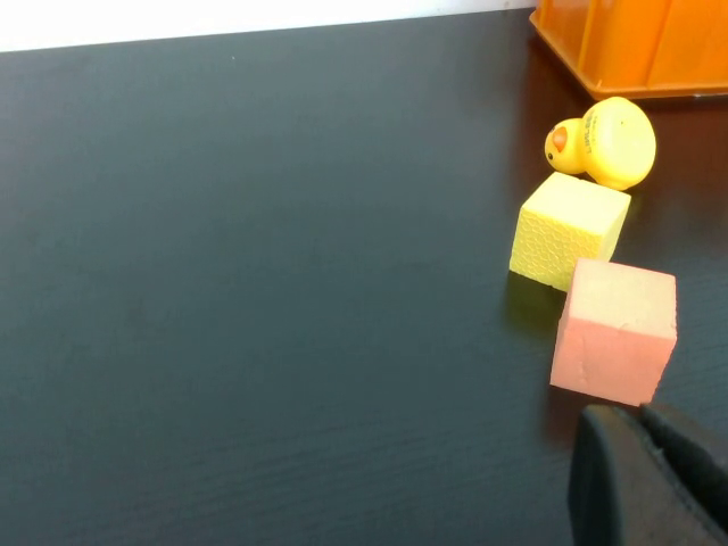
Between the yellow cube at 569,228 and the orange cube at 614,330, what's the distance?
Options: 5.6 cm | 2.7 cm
5.6 cm
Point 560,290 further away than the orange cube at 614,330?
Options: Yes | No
Yes
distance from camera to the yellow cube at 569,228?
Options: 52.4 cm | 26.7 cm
26.7 cm
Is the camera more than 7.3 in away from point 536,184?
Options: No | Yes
Yes
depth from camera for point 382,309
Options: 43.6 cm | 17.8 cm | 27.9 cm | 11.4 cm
27.9 cm
